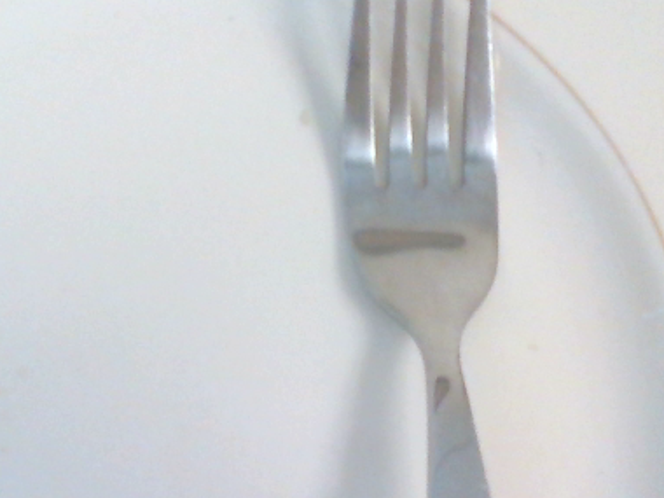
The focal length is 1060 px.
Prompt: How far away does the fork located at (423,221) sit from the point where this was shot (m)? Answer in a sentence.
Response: The camera sees the fork located at (423,221) at a depth of 0.184 m.

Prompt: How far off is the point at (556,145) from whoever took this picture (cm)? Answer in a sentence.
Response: The point at (556,145) is at a depth of 18.7 cm.

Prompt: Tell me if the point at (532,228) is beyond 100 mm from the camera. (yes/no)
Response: yes

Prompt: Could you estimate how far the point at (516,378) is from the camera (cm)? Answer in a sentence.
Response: Measured from the camera, the point at (516,378) is 18.6 cm away.

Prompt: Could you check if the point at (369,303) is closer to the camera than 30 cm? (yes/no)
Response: yes

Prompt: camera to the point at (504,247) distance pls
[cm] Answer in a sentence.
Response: The point at (504,247) is at a depth of 18.9 cm.

